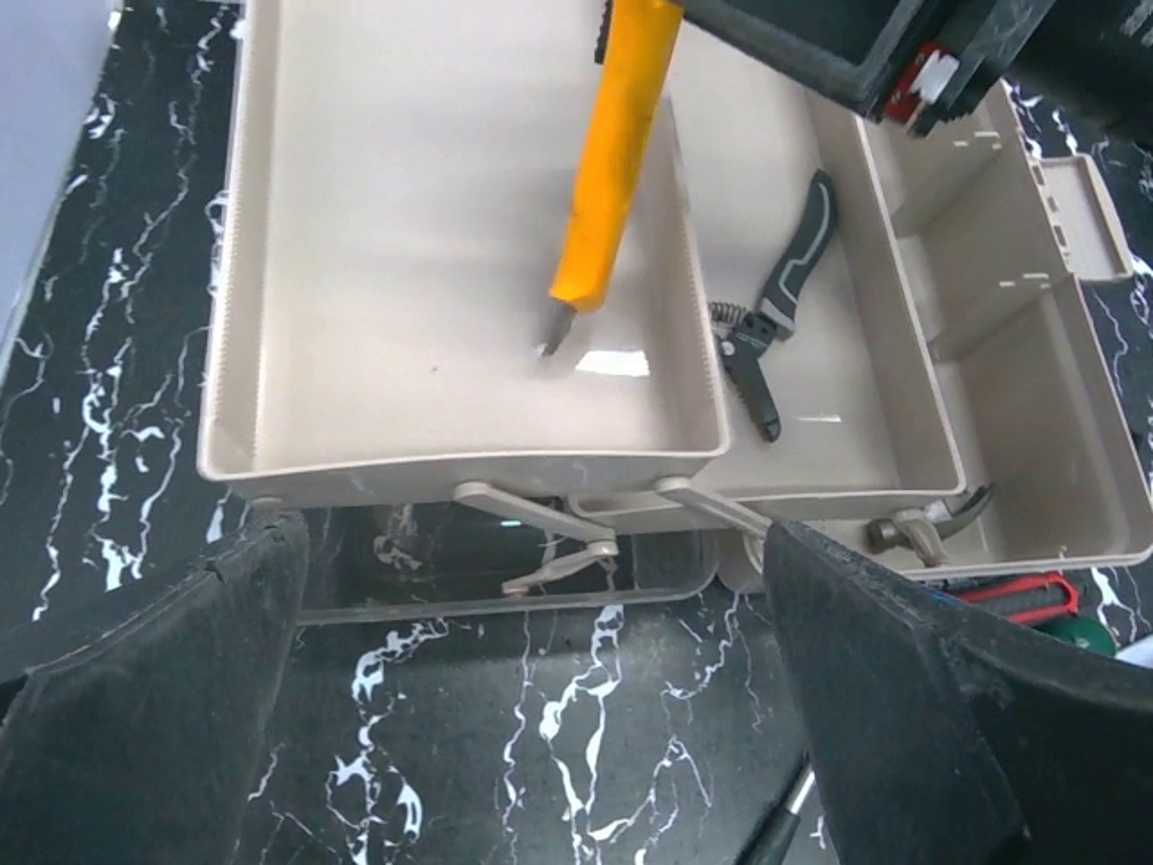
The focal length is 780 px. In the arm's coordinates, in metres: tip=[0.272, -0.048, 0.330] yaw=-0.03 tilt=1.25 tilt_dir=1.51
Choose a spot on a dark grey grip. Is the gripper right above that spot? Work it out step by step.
Dark grey grip: at (815, 226)
Spot straight below the gripper: (494, 673)
Error right in the image ~ 0.158 m
Error up in the image ~ 0.212 m
Image right, in the arm's axes = (cos(yaw), sin(yaw)) = (cos(-0.03), sin(-0.03)) = (1.000, -0.030)
Image up, in the arm's axes = (-sin(yaw), cos(yaw)) = (0.030, 1.000)
Move = error right * image right + error up * image up = 0.158 * (1.000, -0.030) + 0.212 * (0.030, 1.000) = (0.164, 0.207) m
New position = tip + move = (0.272, -0.048) + (0.164, 0.207) = (0.436, 0.159) m
Length of the move = sqrt(0.164**2 + 0.207**2) = 0.264 m
Lined up (within 0.02 m)? 0.264 >= 0.02, so no
